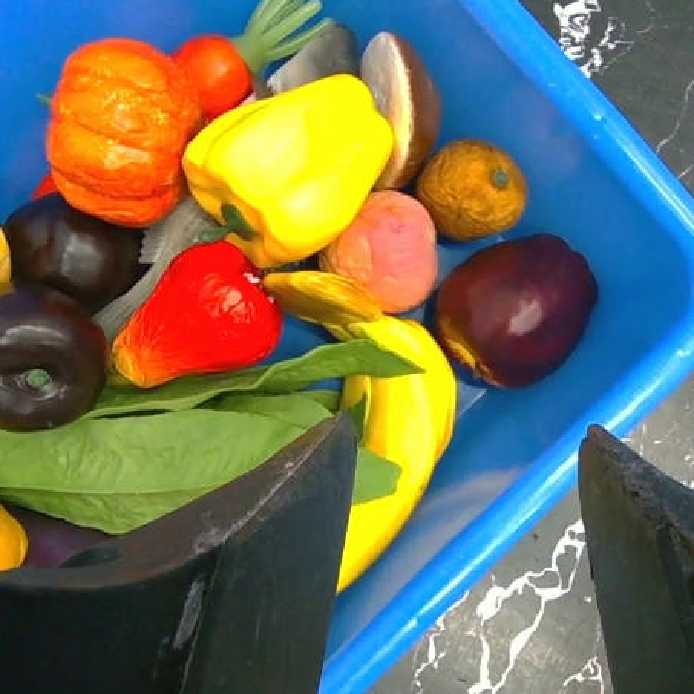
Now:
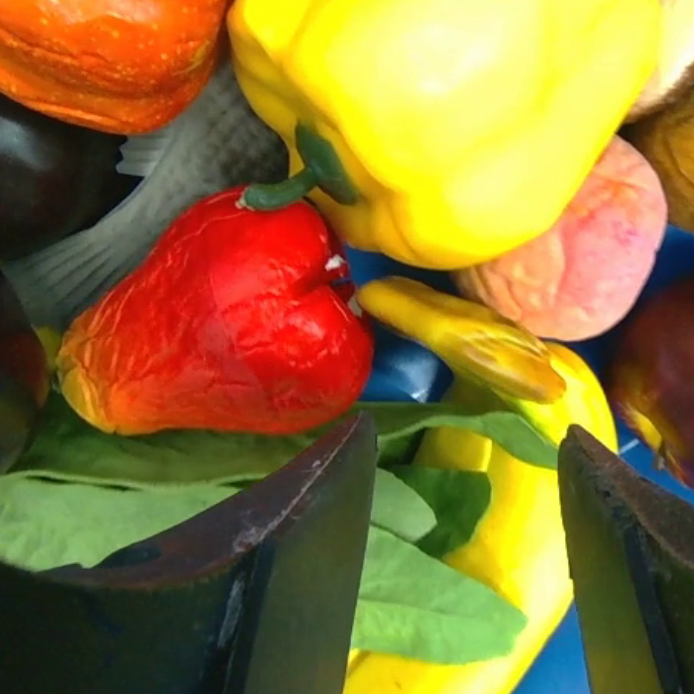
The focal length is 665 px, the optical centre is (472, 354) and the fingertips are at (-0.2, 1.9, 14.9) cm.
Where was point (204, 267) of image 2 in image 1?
[181, 278]
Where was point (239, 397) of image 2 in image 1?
[208, 341]
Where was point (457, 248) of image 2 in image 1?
[300, 239]
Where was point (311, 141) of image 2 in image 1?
[227, 210]
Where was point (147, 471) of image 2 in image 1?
[166, 403]
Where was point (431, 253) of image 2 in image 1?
[291, 247]
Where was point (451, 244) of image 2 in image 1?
[295, 237]
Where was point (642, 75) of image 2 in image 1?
[381, 150]
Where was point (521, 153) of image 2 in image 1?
[318, 187]
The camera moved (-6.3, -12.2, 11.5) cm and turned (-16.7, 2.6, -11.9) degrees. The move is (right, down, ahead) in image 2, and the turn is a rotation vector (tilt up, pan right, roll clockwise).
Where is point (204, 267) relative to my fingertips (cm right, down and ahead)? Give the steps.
Same point in image 1: (181, 278)
Lens distortion: small
With the camera's turn undone = (181, 278) rotated by (16.7, -2.6, 11.9) degrees = (160, -6)
Disparity in y = -6 - 267 = -273 px
Pixels from centre = -6 - 354 = -360 px
Depth = (focal length * move down - pixels from centre * move ahead) / disparity = (665 * (-12.2) - (-360) * 11.5) / (-273) = (-8113 - (-4140)) / (-273) = -3973 / (-273) = 14.6 cm
Right of the camera = (x - centre x) * depth / focal length = (204 - 472) * 14.6 / 665 = -5.9 cm
Down from the camera = (y - centre y) * depth / focal length = (267 - 354) * 14.6 / 665 = -1.9 cm
Offset = (right, down, depth) - fingertips = (-5.9, -1.9, 14.6) - (-0.2, 1.9, 14.9) = (-5.7, -3.8, -0.3) cm
Would the fingertips close on that exact spot? no
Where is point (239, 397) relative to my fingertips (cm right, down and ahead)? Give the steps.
Same point in image 1: (208, 341)
Lens distortion: small
With the camera's turn undone = (208, 341) rotated by (16.7, -2.6, 11.9) degrees = (185, 75)
Disparity in y = 75 - 397 = -322 px
Pixels from centre = 75 - 354 = -279 px
Depth = (focal length * move down - pixels from centre * move ahead) / disparity = (665 * (-12.2) - (-279) * 11.5) / (-322) = (-8113 - (-3208.5)) / (-322) = -4904.5 / (-322) = 15.2 cm
Right of the camera = (x - centre x) * depth / focal length = (239 - 472) * 15.2 / 665 = -5.3 cm
Down from the camera = (y - centre y) * depth / focal length = (397 - 354) * 15.2 / 665 = 1.0 cm
Offset = (right, down, depth) - fingertips = (-5.3, 1.0, 15.2) - (-0.2, 1.9, 14.9) = (-5.1, -0.9, 0.3) cm
Would the fingertips close on that exact spot? no
